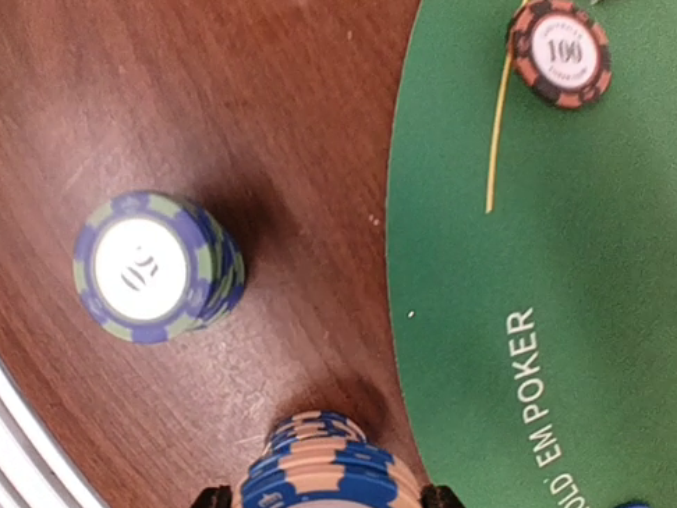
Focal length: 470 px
Q: Compare the depth of pixel (383,429) and pixel (121,331); which is closer to the camera?
A: Pixel (121,331).
Q: Which is nearer to the camera, would you say: pixel (562,93) or pixel (616,341)?
A: pixel (562,93)
Q: So how far away from us is pixel (496,212) in this picture? I need it in millimeters.
A: About 158 mm.
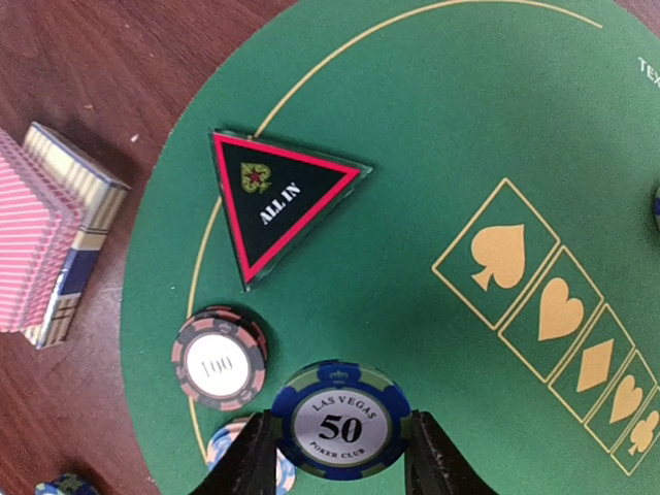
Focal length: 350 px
Q: So how far away from us is pixel (108,96) in this picture? I need it in millimeters.
A: About 141 mm.
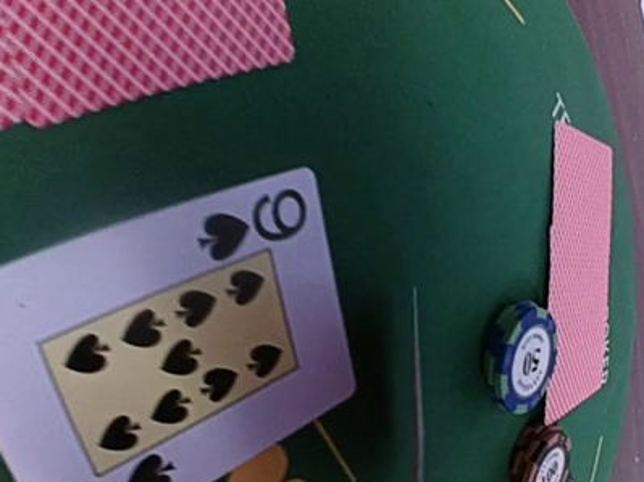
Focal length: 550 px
Q: So how far away from us is pixel (355,376) in this picture? I need it in millimeters.
A: About 147 mm.
